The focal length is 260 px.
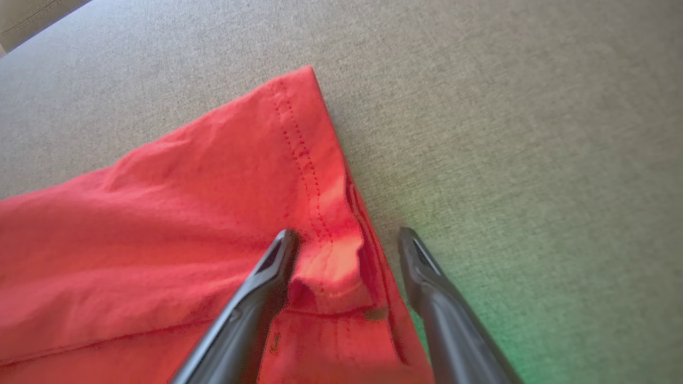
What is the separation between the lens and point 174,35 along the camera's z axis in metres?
0.150

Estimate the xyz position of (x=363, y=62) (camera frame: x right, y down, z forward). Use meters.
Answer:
(0.009, -0.067, 0.115)

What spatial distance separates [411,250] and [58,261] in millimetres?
147

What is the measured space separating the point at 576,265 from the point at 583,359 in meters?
0.029

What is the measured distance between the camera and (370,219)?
0.098 metres

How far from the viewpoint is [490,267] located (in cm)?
8.7

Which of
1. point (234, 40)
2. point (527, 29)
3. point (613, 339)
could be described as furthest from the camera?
point (234, 40)

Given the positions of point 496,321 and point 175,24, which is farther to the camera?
point 175,24

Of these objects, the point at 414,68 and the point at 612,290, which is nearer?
the point at 612,290

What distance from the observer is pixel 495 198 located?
3.59 inches

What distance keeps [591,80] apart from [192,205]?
16.0 cm

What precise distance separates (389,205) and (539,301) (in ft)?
0.187

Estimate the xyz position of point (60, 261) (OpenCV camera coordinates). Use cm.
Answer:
(-12.2, 2.1, 10.9)

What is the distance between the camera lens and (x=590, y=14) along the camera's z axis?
10.0cm

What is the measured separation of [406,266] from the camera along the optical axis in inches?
3.31

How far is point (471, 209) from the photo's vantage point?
0.092m

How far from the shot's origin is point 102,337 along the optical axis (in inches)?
3.94

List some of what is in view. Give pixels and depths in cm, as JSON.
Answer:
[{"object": "garment", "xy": [160, 240], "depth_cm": 10.4}, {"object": "grey cushion", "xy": [533, 133], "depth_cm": 9.3}]
